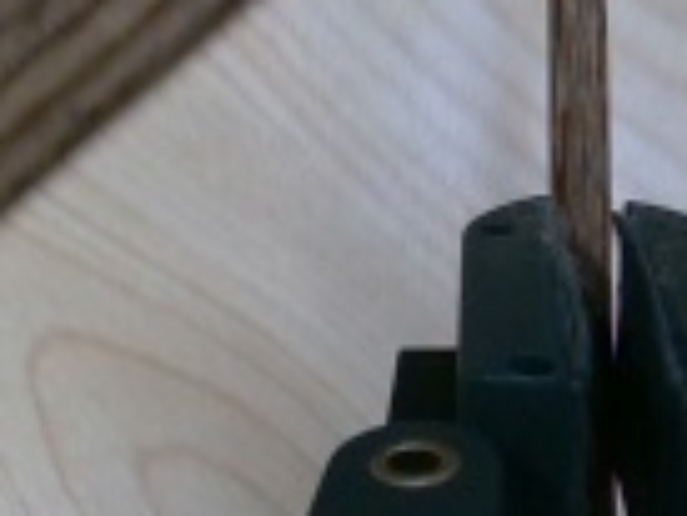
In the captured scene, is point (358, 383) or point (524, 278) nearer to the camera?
point (524, 278)

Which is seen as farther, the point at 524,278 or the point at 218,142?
the point at 218,142

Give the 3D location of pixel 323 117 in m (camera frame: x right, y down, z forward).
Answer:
(-0.002, -0.021, 0.163)

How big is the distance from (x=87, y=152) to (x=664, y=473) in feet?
0.35

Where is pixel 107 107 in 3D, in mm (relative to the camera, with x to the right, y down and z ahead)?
(-33, -22, 164)

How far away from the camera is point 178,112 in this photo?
16.4 cm

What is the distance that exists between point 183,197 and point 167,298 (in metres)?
0.01

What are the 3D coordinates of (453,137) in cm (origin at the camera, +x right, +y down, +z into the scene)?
(1.7, -1.8, 16.1)

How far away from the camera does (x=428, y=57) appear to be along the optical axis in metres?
0.17

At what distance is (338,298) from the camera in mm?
152

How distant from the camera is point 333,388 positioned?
5.82 inches

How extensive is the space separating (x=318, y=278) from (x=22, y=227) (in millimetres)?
42

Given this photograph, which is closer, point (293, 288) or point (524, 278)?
point (524, 278)

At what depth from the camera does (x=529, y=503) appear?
0.08m

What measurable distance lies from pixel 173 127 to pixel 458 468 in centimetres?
10.2

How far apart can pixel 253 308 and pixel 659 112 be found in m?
0.07

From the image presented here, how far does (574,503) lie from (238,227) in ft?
0.29

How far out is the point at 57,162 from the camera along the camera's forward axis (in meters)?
0.16

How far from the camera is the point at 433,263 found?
15.4 centimetres

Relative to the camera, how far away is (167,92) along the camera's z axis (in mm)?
166

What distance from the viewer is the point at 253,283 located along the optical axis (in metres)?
0.15
